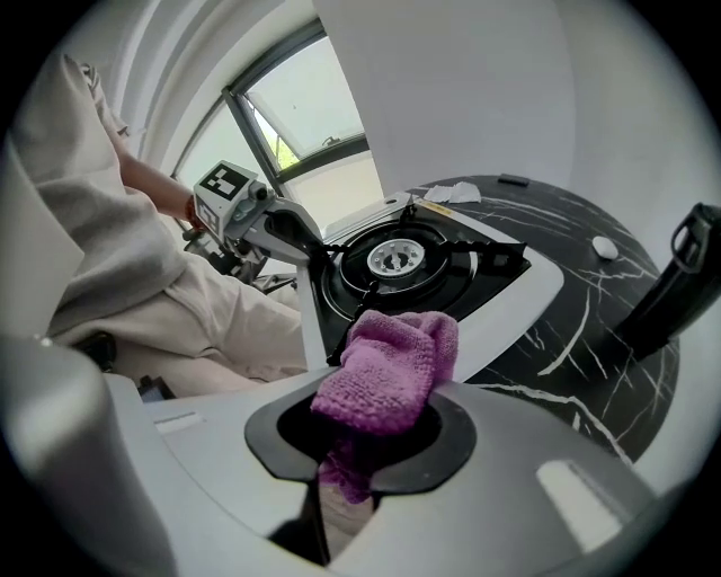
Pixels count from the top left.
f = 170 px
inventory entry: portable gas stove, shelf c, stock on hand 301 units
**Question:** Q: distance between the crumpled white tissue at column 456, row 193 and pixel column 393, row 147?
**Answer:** 18.3 inches

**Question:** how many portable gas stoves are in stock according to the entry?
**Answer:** 301 units

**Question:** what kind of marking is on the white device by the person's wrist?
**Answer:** a black and white square marker

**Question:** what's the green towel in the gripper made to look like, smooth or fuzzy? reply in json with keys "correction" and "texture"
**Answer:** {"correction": "the towel is purple, not green", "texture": "fuzzy"}

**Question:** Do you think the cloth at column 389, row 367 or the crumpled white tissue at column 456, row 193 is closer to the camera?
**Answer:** the cloth

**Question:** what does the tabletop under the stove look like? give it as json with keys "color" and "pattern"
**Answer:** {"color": "black", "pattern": "white marble-like veins"}

